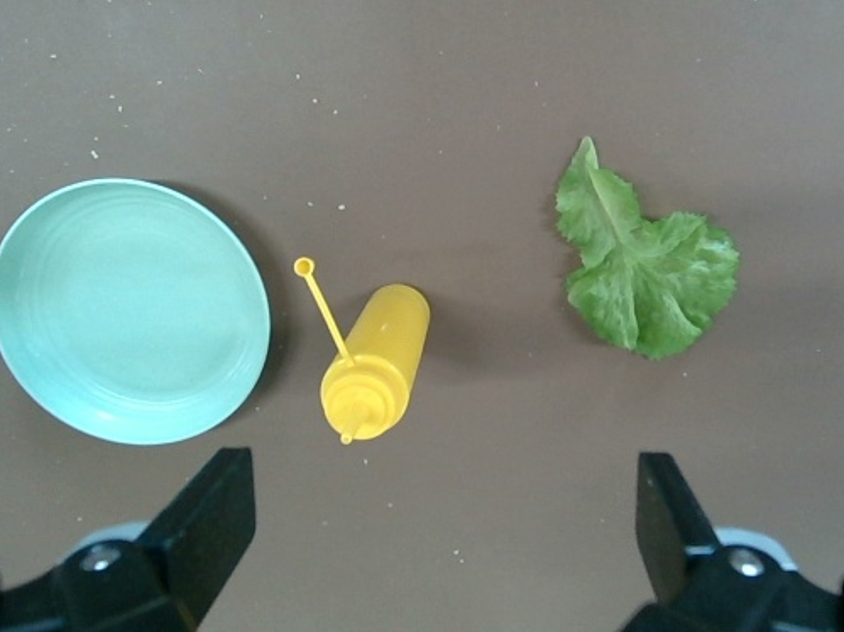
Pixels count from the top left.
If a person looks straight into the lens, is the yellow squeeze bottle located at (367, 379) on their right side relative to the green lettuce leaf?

yes

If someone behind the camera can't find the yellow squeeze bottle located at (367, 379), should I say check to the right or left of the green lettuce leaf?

left

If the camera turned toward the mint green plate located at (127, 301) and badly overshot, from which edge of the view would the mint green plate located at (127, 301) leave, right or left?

right

